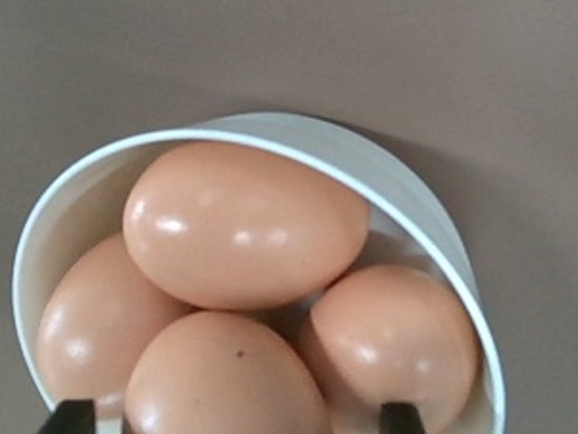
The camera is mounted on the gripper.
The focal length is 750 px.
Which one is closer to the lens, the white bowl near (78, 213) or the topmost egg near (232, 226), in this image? the topmost egg
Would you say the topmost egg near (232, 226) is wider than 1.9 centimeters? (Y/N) Y
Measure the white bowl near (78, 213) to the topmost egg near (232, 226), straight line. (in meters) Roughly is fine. around 0.05 meters
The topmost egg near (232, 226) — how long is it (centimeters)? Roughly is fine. around 5 centimeters
